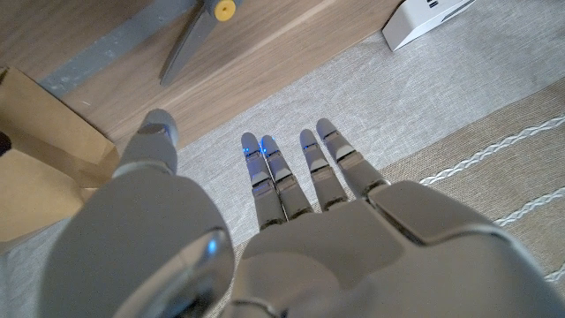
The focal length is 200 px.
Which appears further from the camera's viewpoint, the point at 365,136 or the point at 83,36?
the point at 365,136

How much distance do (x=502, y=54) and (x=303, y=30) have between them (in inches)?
13.97

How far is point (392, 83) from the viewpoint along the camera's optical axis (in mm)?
358

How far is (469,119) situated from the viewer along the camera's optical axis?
1.116 ft

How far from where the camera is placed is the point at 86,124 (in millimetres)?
191

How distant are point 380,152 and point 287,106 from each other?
193mm

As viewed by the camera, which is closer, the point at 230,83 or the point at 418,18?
the point at 230,83

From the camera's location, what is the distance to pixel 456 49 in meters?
0.341

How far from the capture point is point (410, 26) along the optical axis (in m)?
0.309

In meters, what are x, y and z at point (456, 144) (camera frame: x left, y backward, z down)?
(-0.313, -0.344, -0.031)

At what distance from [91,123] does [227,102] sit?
173mm

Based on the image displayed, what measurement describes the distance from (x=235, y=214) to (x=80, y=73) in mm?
308

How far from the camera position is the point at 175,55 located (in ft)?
0.547

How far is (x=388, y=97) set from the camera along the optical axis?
35.9 centimetres

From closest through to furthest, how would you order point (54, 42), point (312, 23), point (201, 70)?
point (54, 42) < point (201, 70) < point (312, 23)

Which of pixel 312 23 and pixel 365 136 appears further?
pixel 365 136

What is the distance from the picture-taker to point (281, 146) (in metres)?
0.391

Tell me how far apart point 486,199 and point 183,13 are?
0.501m

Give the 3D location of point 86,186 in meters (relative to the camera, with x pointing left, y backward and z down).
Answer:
(0.182, -0.187, 0.020)

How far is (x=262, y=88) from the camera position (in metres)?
0.344

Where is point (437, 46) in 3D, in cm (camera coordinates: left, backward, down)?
(-28.1, -34.7, -19.0)

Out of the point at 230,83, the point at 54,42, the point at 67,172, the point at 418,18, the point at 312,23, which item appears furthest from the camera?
the point at 418,18

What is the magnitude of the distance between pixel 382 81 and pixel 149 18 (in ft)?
1.191
